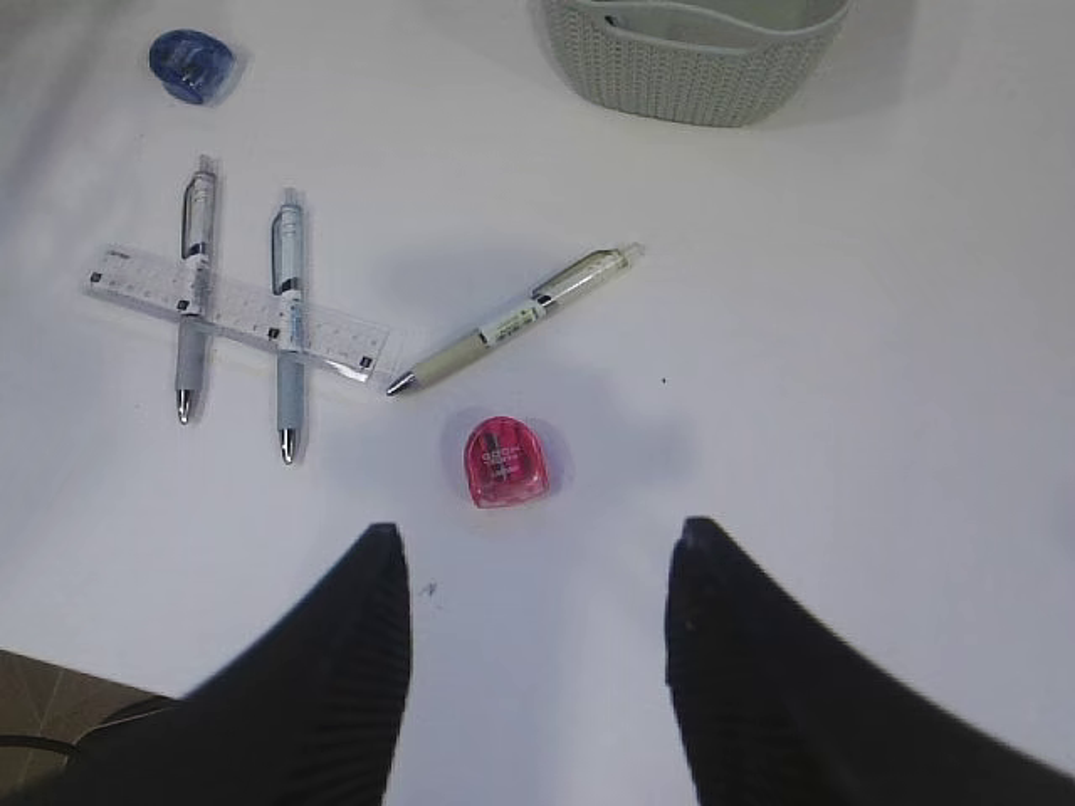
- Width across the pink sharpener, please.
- Around 0.039 meters across.
